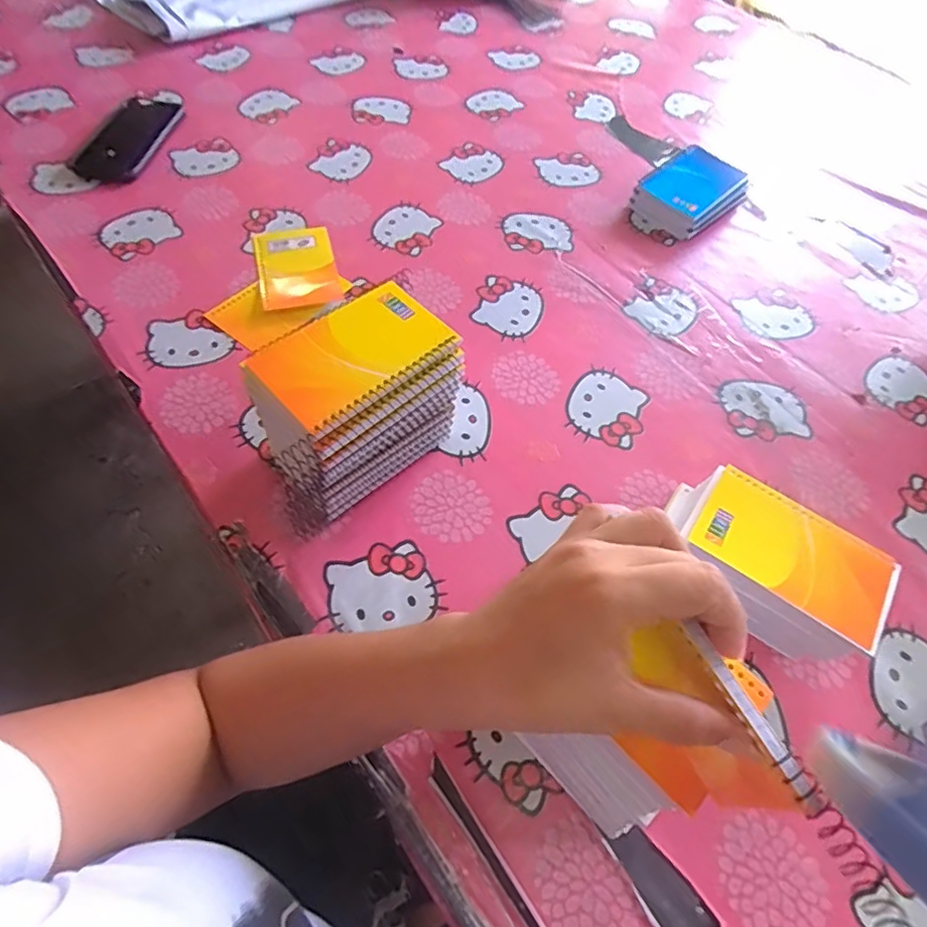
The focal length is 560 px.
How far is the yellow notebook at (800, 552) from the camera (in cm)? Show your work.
Edge pixels: (674, 521), (878, 639)
True span ≈ 16.8 cm
Span in pixels = √((878 − 674)² + (639 − 521)²) = 236 px
Distance from the camera = focal length × true span / span in pixels = 560 × 16.8 / 236 = 39.9 cm
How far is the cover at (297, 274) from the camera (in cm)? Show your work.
Edge pixels: (257, 273), (335, 261)
True span ≈ 8.4 cm
Span in pixels = √((335 − 257)² + (273 − 261)²) = 79 px
Distance from the camera = focal length × true span / span in pixels = 560 × 8.4 / 79 = 59.5 cm
